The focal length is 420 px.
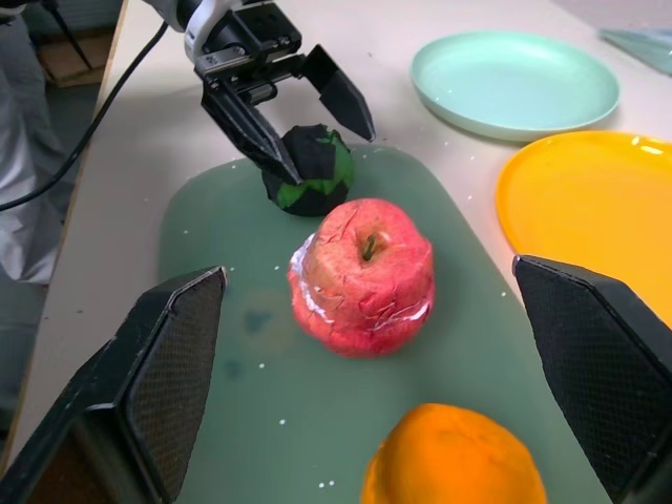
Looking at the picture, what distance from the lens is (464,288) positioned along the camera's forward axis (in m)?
0.258

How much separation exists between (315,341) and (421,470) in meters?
0.102

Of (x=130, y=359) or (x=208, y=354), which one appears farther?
(x=208, y=354)

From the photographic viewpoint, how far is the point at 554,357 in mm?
84

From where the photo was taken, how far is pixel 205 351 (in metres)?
0.084

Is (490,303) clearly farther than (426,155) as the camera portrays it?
No

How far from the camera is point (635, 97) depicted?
0.407 metres

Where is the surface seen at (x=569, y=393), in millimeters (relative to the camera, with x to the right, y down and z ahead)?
(45, 27, 78)

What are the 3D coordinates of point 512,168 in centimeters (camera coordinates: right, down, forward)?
(14.5, -6.6, 33.0)

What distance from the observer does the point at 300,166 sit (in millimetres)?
257

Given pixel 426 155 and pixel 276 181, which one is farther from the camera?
pixel 426 155

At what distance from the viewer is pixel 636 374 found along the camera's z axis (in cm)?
6.2

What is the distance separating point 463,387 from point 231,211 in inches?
7.60

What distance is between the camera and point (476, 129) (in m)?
0.363

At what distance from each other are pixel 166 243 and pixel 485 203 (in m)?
0.234

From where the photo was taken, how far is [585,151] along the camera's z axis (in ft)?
1.127

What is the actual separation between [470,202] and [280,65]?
6.71 inches

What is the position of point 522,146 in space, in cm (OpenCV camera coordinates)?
(16.8, -9.2, 36.2)

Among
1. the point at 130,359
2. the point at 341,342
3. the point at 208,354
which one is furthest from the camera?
the point at 341,342

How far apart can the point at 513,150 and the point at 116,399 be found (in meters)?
0.371

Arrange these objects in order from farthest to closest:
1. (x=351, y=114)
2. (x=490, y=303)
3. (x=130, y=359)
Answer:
(x=351, y=114)
(x=490, y=303)
(x=130, y=359)

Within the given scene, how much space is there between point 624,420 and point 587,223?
0.271 m

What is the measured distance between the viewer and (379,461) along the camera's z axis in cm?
16.0
